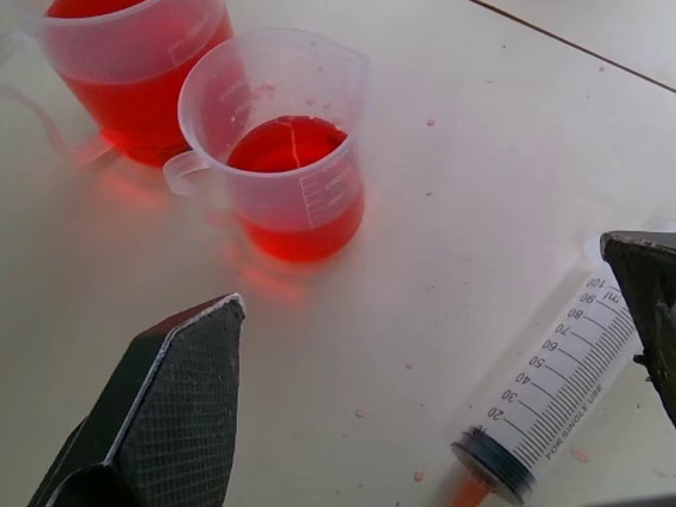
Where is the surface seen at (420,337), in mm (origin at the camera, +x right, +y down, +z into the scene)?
(39, 40, 265)

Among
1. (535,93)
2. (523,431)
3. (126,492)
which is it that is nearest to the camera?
(126,492)

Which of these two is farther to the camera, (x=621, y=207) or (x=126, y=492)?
(x=621, y=207)

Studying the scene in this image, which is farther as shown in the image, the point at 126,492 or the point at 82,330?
the point at 82,330

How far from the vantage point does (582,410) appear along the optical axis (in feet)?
0.763

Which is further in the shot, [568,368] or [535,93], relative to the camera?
[535,93]

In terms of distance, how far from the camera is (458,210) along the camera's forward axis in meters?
0.294

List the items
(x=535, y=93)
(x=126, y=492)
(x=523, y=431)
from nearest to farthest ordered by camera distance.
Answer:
(x=126, y=492), (x=523, y=431), (x=535, y=93)

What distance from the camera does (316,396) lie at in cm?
25.4

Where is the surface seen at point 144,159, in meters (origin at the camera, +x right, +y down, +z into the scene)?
(-0.108, -0.052, 0.318)

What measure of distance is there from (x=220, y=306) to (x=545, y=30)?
1.089 ft

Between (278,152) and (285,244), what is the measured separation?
0.143 feet

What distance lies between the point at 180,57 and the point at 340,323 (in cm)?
14.8

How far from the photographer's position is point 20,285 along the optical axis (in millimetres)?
285

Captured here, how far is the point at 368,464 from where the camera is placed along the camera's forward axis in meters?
0.242

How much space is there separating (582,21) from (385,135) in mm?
161

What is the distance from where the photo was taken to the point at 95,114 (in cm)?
29.9

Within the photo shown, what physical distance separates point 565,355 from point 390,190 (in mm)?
122

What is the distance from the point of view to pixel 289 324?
0.268 metres

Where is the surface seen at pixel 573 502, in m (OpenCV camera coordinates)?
(0.101, 0.106, 0.230)

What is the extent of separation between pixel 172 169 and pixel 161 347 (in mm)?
207

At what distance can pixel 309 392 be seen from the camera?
255 millimetres

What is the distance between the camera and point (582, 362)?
23.7 centimetres
